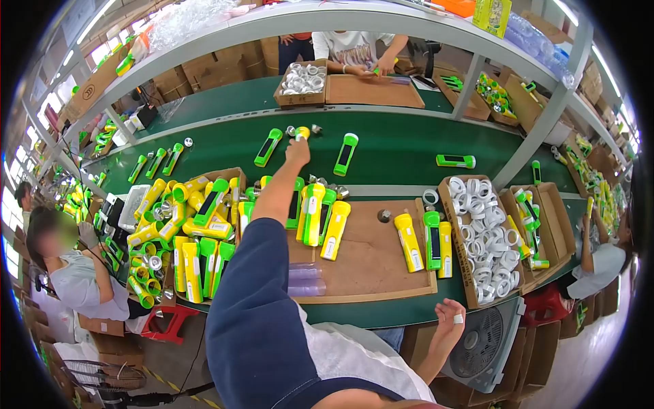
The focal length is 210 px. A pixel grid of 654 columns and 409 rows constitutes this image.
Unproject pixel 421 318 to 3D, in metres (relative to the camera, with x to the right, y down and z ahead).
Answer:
(0.251, 0.304, 0.464)

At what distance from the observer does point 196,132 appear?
90.0cm

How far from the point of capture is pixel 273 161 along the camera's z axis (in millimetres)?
802

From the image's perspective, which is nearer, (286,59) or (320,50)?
(320,50)

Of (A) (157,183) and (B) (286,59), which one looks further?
(B) (286,59)

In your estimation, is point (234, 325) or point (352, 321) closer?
point (234, 325)

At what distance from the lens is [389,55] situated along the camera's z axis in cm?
86.6

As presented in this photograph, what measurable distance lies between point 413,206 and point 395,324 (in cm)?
36.4

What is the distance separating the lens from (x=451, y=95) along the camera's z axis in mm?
907

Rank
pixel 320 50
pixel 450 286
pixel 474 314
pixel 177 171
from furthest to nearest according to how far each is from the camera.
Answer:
pixel 320 50
pixel 177 171
pixel 474 314
pixel 450 286

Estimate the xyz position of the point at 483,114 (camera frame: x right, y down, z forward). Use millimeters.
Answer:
(850, -494, 831)

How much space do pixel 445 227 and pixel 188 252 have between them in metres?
0.712

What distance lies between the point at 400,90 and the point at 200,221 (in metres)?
1.081

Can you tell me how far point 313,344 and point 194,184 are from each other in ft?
1.892

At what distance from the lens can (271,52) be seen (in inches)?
73.13

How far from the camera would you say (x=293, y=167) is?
1.789ft

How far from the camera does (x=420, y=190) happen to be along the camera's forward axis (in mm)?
660

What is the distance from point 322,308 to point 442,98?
3.941ft

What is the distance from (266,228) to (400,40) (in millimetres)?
1194

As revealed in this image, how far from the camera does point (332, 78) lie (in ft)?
3.335

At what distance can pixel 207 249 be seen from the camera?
480 millimetres

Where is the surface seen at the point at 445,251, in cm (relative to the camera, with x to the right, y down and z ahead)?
(33.9, 13.1, 52.4)

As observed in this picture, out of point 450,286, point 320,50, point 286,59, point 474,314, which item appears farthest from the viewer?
point 286,59
